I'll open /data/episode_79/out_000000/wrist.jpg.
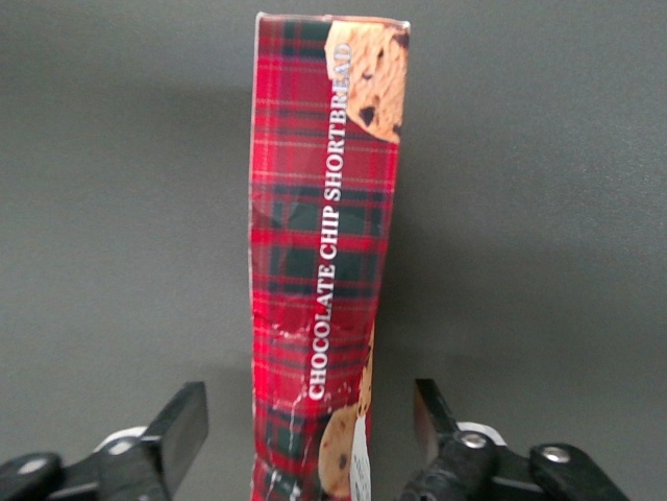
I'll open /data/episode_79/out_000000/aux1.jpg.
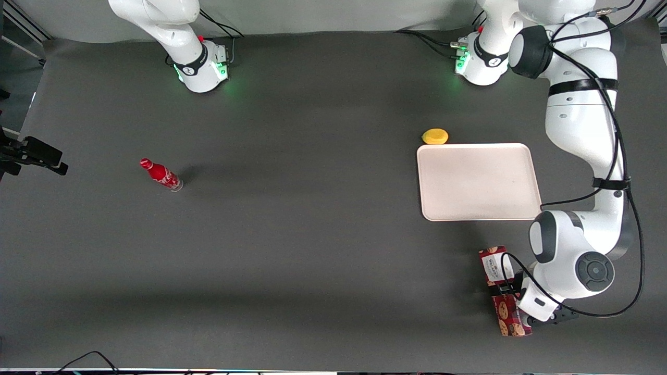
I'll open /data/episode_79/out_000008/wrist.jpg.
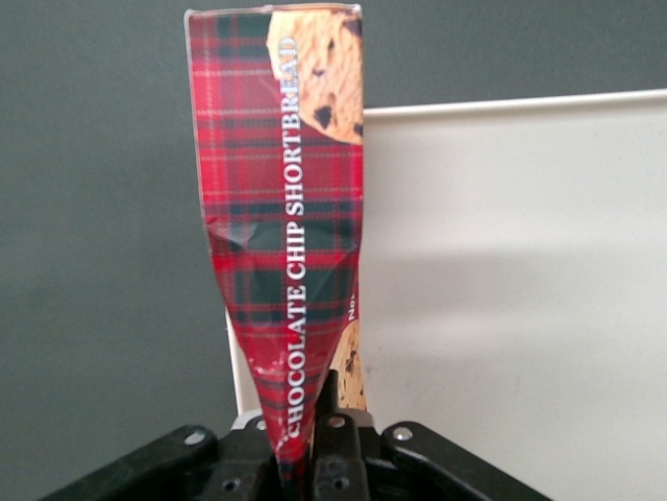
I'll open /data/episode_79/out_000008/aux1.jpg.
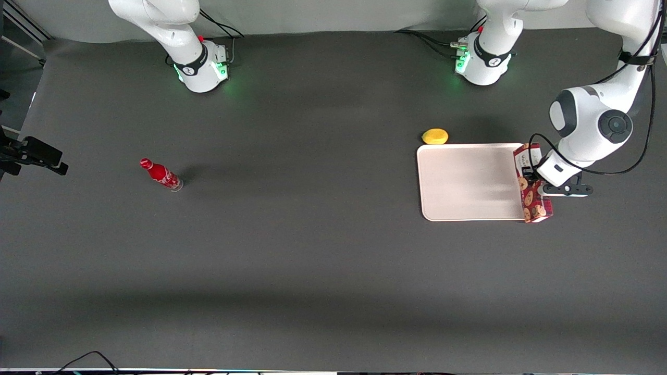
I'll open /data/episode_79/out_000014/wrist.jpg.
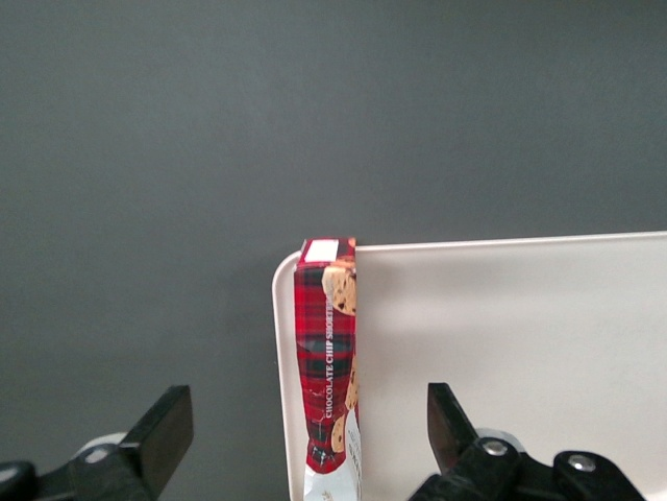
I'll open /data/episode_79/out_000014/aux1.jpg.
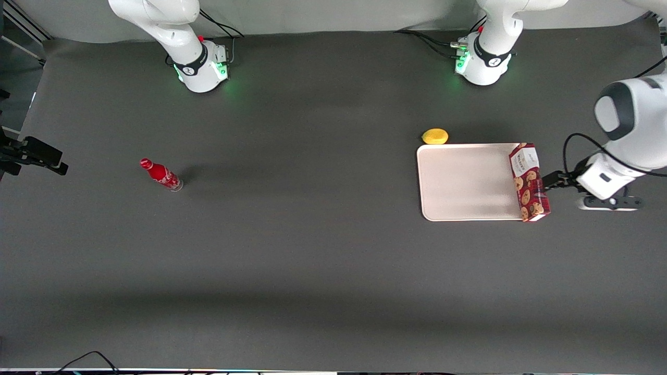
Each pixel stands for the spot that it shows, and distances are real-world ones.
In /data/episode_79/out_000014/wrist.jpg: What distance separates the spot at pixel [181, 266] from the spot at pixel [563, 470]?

about 29.6 cm

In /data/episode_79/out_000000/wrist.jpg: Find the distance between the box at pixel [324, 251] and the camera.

about 11.0 cm

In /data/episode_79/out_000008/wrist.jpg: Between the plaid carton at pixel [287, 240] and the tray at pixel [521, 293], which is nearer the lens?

the plaid carton

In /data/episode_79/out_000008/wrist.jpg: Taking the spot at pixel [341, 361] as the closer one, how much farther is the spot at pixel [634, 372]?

about 6.6 cm

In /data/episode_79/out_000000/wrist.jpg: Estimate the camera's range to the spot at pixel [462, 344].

about 18.8 cm

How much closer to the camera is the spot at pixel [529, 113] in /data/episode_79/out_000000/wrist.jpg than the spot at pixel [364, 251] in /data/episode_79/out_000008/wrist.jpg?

3.6 cm

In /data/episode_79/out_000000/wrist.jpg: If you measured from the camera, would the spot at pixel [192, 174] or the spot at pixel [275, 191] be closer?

the spot at pixel [275, 191]

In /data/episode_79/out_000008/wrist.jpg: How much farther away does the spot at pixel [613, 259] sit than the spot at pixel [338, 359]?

about 5.9 cm

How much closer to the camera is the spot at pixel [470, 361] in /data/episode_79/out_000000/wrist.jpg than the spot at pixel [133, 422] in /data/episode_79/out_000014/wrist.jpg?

16.3 cm

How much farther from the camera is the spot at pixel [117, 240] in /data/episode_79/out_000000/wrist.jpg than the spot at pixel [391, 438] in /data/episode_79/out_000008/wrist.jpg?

8.2 cm

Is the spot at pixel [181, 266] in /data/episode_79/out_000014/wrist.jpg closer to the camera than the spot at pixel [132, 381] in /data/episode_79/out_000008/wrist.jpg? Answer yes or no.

no

